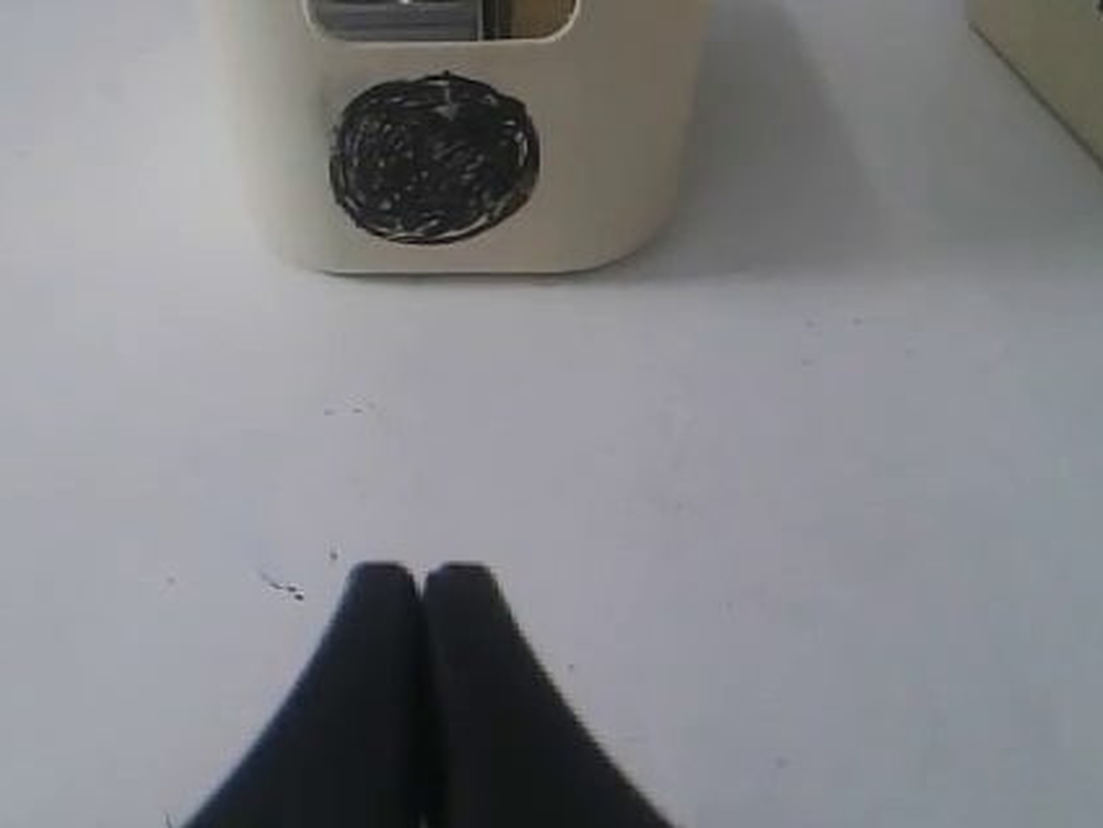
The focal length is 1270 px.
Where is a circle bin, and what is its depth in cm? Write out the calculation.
Position in the image: (486, 133)
Edges: (201, 12), (704, 12)
Size in pixels = 704 − 201 = 503 px
Physical size ≈ 15.6 cm
Distance from the camera = focal length × physical size / size in pixels = 1270 × 15.6 / 503 = 39.4 cm
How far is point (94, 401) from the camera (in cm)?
39.5
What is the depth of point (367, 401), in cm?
39.1
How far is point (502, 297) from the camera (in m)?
0.43
